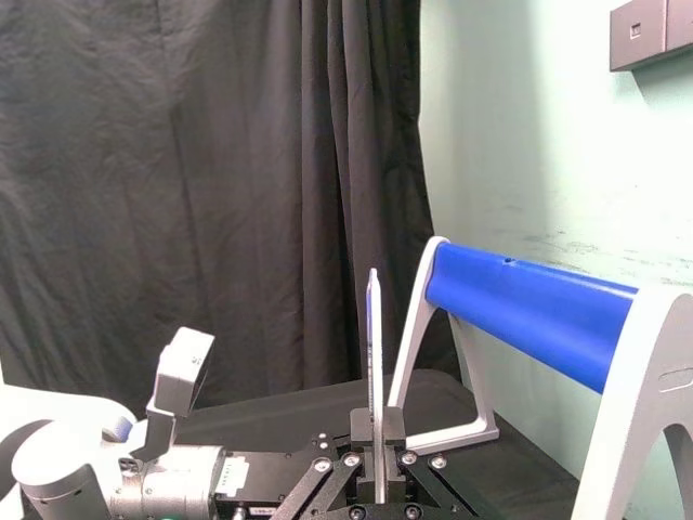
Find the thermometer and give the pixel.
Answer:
[373,347]

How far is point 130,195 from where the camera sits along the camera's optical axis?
119.1cm

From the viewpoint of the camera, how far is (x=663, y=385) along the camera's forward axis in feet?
0.781

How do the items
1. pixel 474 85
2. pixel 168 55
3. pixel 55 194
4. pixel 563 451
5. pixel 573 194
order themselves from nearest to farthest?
pixel 573 194 < pixel 563 451 < pixel 474 85 < pixel 168 55 < pixel 55 194

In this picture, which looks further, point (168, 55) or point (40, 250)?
point (40, 250)

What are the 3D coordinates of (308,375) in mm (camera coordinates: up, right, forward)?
(-277, -109, 1089)

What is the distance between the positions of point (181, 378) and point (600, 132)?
741 millimetres

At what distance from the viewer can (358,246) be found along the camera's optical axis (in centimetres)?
86.7

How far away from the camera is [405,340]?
0.515m

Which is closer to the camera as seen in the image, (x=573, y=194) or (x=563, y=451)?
(x=573, y=194)

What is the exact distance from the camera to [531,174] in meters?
0.876

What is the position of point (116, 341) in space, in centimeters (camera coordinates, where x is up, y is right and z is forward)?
(-22.4, -70.2, 126.9)

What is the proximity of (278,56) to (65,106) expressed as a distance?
616 mm

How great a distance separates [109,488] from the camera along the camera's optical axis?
1.030 feet

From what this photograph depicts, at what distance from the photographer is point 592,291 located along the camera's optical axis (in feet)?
0.917

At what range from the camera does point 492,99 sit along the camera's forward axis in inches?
38.05

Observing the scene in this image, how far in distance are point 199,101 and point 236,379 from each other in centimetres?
78.4

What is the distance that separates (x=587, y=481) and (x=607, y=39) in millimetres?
691
